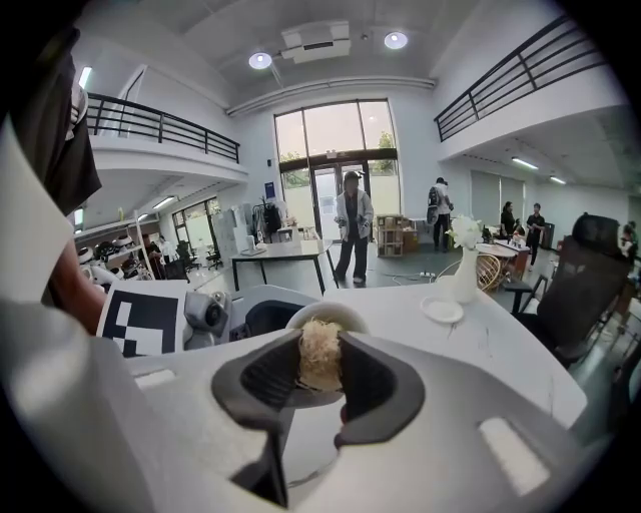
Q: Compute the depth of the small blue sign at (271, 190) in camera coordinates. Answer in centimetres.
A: ~416.8 cm
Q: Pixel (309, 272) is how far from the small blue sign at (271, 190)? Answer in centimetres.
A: ~285.4 cm
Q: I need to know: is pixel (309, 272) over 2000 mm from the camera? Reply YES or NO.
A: YES
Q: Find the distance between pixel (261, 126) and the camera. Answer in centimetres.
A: ~360.9 cm
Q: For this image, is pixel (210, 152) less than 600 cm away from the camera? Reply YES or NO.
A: YES
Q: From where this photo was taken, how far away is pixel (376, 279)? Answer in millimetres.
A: ~2336 mm
